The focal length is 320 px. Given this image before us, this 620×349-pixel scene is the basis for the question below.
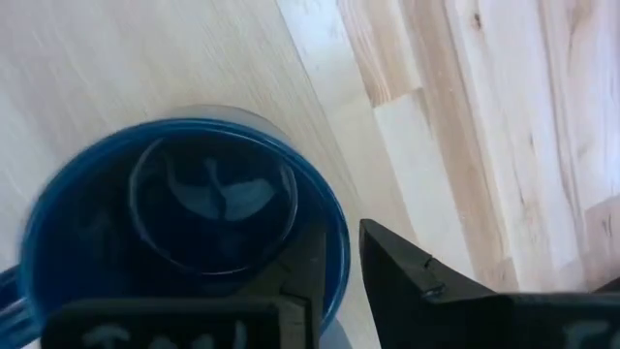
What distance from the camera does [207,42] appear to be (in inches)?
7.22

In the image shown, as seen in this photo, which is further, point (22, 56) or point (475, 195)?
point (475, 195)

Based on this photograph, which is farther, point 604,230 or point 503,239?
point 604,230

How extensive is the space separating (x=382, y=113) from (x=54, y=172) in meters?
0.231

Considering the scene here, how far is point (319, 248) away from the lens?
0.082 m

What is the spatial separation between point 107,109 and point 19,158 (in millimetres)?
65

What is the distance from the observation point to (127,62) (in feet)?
0.600

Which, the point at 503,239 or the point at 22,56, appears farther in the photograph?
the point at 503,239

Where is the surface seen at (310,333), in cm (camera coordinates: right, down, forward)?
(0.0, 2.9, 5.8)

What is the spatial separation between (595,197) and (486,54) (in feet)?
0.651

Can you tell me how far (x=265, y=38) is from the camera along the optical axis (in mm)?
188

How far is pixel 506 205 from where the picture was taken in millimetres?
294

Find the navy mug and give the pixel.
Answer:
(184, 212)

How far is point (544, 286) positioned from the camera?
0.333 m

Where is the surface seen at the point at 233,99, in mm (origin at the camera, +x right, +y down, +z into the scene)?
(-48, -48, 196)

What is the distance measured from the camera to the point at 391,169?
25.9 centimetres

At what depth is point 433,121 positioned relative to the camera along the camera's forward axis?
0.256 metres

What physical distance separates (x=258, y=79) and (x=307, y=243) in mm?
139
